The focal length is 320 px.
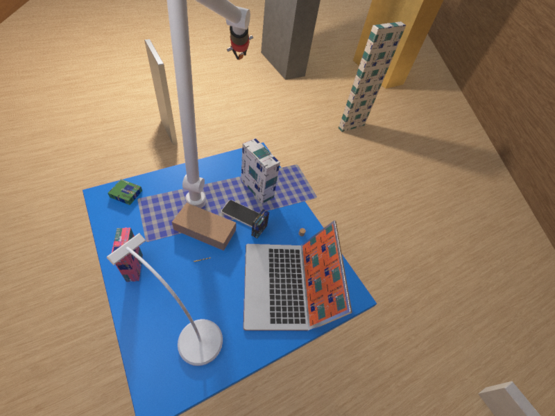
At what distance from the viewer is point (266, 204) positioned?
1267mm

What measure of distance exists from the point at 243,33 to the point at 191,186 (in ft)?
1.789

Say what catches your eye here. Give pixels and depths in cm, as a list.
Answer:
- laptop (295,284): 106.1 cm
- box (259,223): 110.2 cm

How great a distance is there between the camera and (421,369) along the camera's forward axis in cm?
171.1

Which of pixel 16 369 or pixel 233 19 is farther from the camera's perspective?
pixel 16 369

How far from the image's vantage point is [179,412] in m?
0.822

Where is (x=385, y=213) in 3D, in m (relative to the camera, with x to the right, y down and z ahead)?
(0.798, 0.038, 2.346)

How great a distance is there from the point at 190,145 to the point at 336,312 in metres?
0.663

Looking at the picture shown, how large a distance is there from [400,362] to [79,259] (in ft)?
6.249

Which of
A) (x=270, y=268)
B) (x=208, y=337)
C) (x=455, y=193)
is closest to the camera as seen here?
(x=208, y=337)

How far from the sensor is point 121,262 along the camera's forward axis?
91.1cm

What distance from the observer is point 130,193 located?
3.898ft

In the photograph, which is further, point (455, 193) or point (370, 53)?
point (455, 193)

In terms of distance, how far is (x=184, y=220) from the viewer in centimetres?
111.5

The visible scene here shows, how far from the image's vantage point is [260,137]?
2.688 metres

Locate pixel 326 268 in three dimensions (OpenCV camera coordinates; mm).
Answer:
(153, 190, 994)

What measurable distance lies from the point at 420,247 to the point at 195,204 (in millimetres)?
1668

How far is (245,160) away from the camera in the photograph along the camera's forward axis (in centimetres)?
120.9
